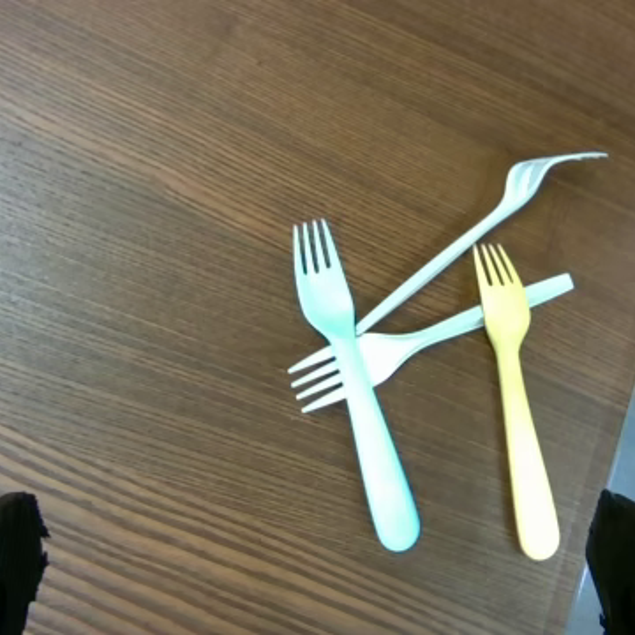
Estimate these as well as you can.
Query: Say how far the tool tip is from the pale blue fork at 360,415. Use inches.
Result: 6.7 in.
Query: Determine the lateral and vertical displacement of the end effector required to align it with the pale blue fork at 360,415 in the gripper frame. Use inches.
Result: 0.8 in to the right, 3.3 in down.
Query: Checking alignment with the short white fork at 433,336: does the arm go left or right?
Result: Right.
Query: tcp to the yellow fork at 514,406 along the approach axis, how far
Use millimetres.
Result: 168 mm.
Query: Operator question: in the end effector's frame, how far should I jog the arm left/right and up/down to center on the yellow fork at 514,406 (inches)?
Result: 3.9 in to the right, 3.7 in down.
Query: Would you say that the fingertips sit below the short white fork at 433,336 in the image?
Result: Yes.
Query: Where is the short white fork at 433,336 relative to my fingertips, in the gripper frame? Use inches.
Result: 2.2 in to the right, 2.3 in down, 6.9 in forward.
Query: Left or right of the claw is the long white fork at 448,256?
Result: Right.
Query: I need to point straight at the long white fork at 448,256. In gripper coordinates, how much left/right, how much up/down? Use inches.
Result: 2.6 in to the right, 1.1 in down.
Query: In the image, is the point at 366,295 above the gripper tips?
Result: Yes.
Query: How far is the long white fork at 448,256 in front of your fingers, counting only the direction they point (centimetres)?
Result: 20.3 cm.
